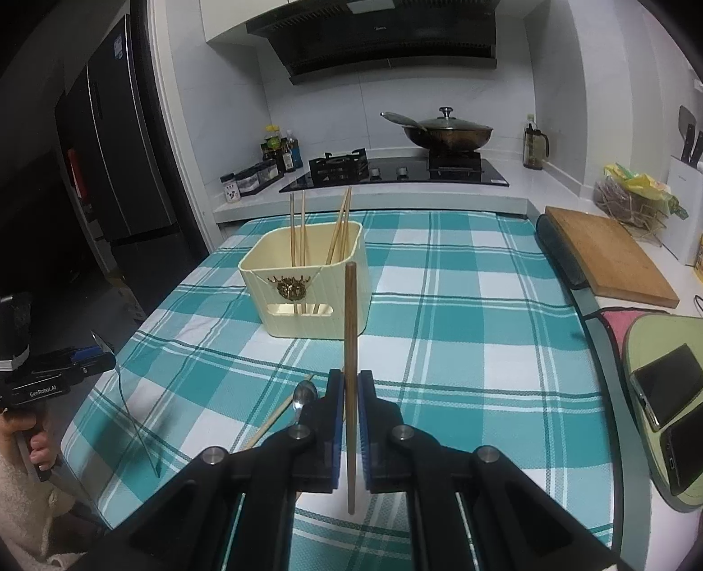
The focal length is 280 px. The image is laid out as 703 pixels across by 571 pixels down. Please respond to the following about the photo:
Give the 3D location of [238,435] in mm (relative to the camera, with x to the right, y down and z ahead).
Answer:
(-136, 178, 276)

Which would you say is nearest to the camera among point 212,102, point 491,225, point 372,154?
point 491,225

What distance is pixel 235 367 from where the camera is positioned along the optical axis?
0.370 meters

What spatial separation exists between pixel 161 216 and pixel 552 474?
131.7 cm

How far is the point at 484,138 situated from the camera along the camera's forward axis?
739 mm

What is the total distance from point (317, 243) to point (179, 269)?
3.107 ft

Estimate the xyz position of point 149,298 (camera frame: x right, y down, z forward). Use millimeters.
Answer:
(-1213, 57, 1344)

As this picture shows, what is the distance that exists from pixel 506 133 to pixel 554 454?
123.5cm

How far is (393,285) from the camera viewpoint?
47.1 cm

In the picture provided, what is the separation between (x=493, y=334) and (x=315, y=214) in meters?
0.608

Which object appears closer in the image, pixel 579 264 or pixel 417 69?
pixel 579 264

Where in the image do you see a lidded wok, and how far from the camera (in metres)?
[448, 132], 0.721 metres

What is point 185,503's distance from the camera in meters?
0.044

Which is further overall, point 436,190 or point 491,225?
point 436,190

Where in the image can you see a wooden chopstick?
[350,335]

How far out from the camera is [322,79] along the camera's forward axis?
1.021 meters

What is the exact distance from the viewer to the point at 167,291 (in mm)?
1210

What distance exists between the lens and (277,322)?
39.0 cm

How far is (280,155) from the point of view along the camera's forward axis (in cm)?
116.6

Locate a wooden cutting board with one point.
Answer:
[610,253]
